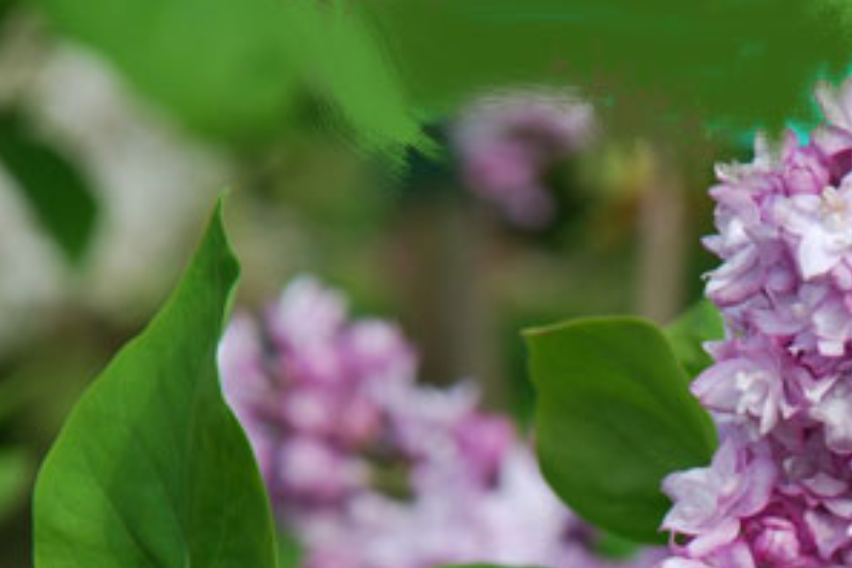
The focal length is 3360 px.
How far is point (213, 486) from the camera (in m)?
0.536
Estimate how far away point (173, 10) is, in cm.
95.8
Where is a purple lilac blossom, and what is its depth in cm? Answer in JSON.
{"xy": [397, 480], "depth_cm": 83.4}
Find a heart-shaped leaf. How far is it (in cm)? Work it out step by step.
Location: (615, 420)
Opposite edges: (586, 319), (649, 540)
Apparent size = sqrt((649 - 586)**2 + (540 - 319)**2) = 230 px
Actual size ~ 3.8 cm
Distance = focal length * actual size / apparent size = 3360 * 3.8 / 230 = 55.5 cm
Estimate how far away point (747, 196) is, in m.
0.481
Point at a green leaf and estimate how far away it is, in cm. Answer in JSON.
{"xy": [156, 500], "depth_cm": 54.0}
